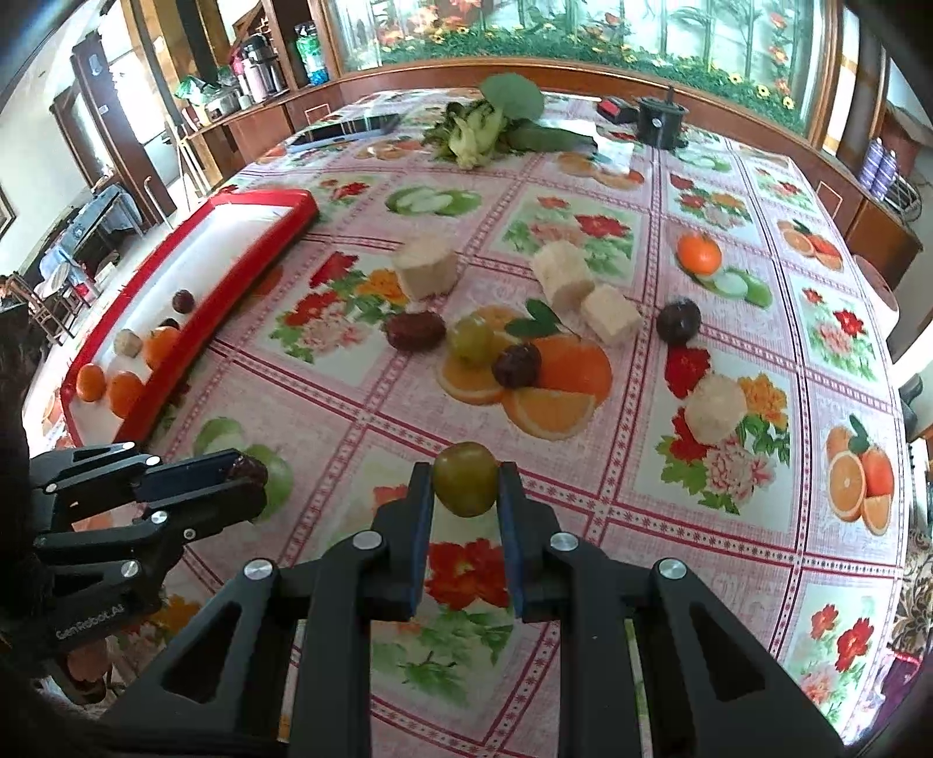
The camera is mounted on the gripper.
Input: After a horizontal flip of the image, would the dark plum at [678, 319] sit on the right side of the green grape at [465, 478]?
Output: no
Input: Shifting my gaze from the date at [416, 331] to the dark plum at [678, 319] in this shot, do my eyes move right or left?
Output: right
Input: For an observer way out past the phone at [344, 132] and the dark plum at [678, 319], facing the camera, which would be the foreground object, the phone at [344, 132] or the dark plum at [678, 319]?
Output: the phone
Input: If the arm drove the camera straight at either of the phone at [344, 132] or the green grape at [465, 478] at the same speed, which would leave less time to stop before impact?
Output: the green grape
